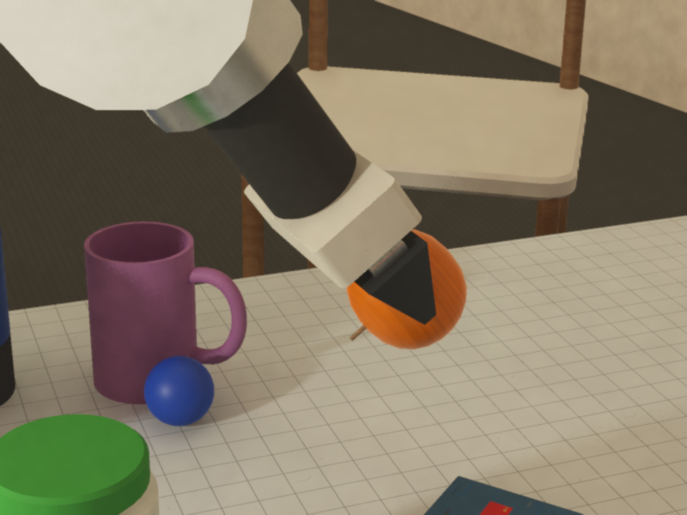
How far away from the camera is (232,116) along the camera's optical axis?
2.016 feet

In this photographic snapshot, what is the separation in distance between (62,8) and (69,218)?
2.224 m

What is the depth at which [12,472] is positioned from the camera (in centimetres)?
54.9

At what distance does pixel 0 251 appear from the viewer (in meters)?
0.831

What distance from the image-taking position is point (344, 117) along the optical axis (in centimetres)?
186.3

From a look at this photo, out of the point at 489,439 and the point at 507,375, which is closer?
the point at 489,439

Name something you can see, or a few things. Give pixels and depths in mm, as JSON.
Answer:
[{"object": "ball", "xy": [179, 390], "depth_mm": 812}]

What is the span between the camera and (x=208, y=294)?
3.307 ft

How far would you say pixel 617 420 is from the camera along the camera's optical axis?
2.793 feet

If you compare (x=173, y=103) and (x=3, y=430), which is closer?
(x=173, y=103)

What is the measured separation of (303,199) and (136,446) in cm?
14.8

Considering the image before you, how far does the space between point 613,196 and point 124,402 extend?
7.045ft

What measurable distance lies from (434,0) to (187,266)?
11.364ft

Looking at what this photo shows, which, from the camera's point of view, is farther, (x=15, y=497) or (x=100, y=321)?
(x=100, y=321)

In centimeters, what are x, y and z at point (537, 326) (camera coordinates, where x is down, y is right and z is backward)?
(4.9, 13.8, -96.8)

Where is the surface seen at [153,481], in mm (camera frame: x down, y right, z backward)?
(95, -81, -577)

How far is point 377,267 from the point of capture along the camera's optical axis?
25.41 inches

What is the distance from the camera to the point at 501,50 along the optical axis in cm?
392.5
